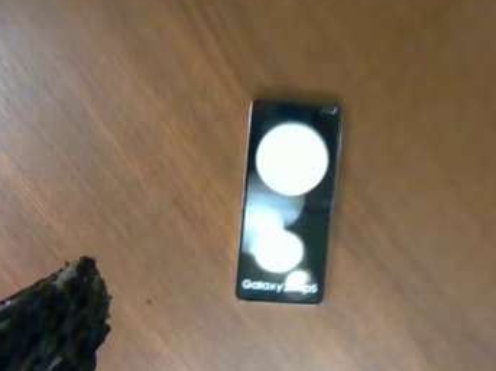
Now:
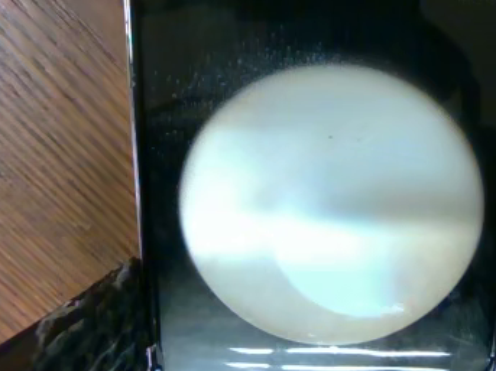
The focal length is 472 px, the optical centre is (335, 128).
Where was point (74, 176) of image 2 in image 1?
[236, 146]
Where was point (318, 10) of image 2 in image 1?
[304, 112]
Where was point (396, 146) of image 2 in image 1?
[318, 143]
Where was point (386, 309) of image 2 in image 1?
[313, 183]
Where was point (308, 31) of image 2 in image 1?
[301, 116]
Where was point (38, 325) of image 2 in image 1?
on the gripper
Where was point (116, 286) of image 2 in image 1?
on the gripper
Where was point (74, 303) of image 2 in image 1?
on the gripper
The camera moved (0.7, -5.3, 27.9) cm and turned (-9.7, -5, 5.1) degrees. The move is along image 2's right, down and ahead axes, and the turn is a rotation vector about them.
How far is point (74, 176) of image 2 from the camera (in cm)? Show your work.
Same point in image 1: (236, 146)
Lens distortion: small
Without the rotation = (236, 146) rotated by (9.7, 5, -5.1) degrees = (276, 73)
Shift in x = 276 − 74 = 202 px
Pixels from centre = 276 − 335 = -59 px
Depth = (focal length × move right − pixels from centre × move ahead) / shift = (472 × 0.7 − (-59) × 27.9) / 202 = (330.4 − (-1646.1)) / 202 = 1976.5 / 202 = 9.8 cm
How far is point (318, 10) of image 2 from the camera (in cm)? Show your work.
Same point in image 1: (304, 112)
Lens distortion: small
Without the rotation = (304, 112) rotated by (9.7, 5, -5.1) degrees = (340, 32)
Shift in x = 340 − 318 = 22 px
Pixels from centre = 340 − 335 = 5 px
Depth = (focal length × move right − pixels from centre × move ahead) / shift = (472 × 0.7 − 5 × 27.9) / 22 = (330.4 − 139.5) / 22 = 190.9 / 22 = 8.7 cm
